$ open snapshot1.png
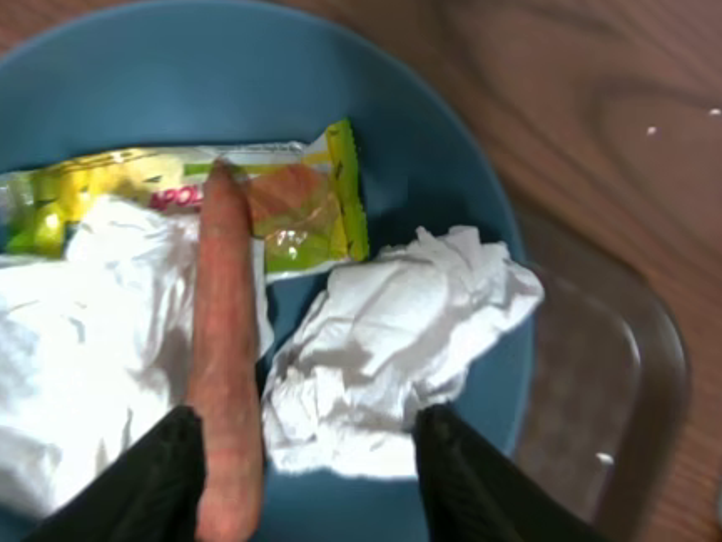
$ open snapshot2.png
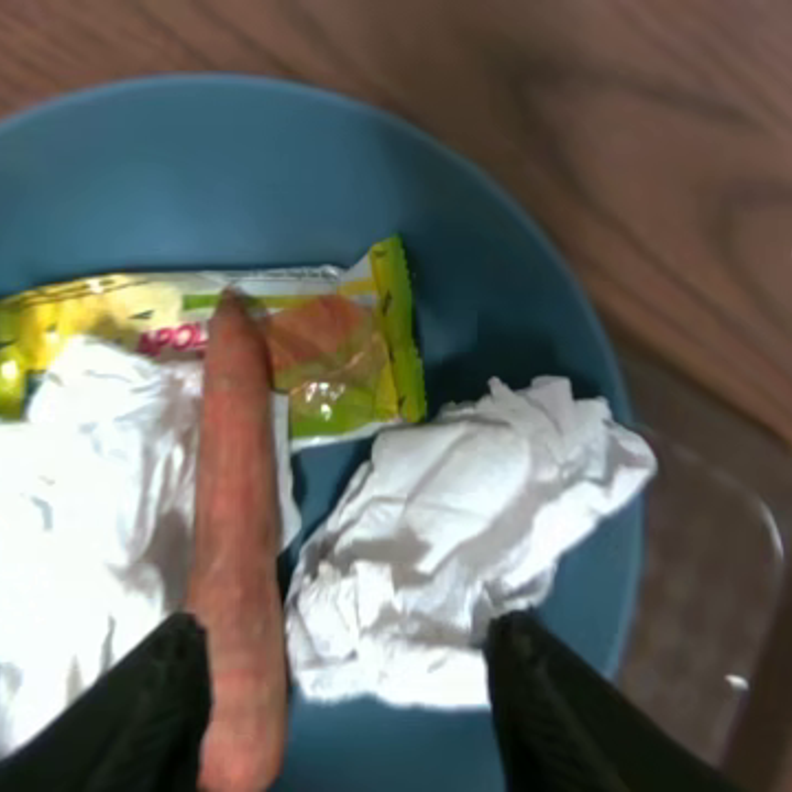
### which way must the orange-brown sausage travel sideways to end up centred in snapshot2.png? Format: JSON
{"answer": "right"}

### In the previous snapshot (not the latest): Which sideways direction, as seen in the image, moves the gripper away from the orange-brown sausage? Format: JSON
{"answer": "right"}

